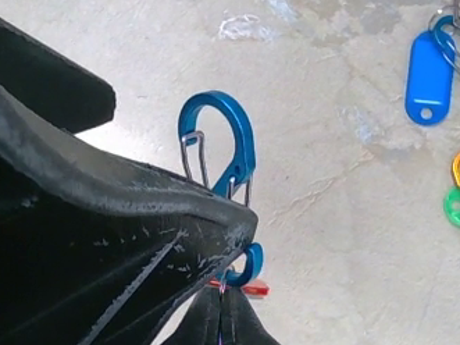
With view-space z negative in front of the camera, would the blue tag at (430, 77) or the blue clip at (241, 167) have a z of greater magnitude? Select the blue tag at (430, 77) or the blue clip.
1) the blue clip
2) the blue tag
=> 2)
Panning a tight window horizontally from the blue clip toward the blue tag at (430, 77): is that a pan to the right or left?
1) right
2) left
=> 1)
To approach the blue tag at (430, 77) from the side facing the blue clip, do I come in from the right or left, in the camera view?
1) left
2) right
=> 1)
Suppose someone stood far beyond both objects, looking straight back toward the camera. Which would be nearer to them, the blue clip or the blue tag at (430, 77)?
1) the blue tag
2) the blue clip
=> 1)
